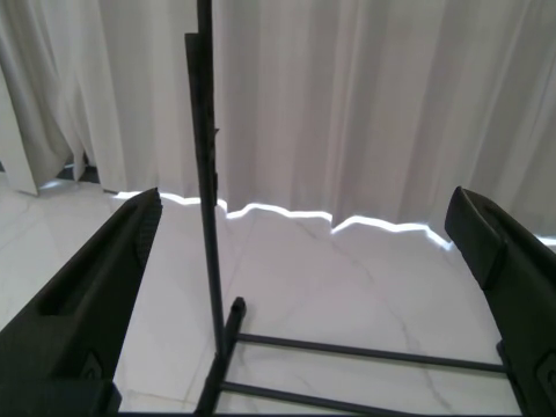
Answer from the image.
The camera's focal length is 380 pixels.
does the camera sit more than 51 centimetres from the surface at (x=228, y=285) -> Yes.
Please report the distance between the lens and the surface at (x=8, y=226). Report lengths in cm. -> Depth: 134.9 centimetres.
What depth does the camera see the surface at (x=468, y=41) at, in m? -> I'd estimate 1.140 metres.
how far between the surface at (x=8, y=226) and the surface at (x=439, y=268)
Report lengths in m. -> Close to 1.546 metres.
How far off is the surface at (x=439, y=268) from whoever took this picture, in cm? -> Roughly 128.8 centimetres from the viewpoint.
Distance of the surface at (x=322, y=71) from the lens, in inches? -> The surface at (x=322, y=71) sits about 49.4 inches away.
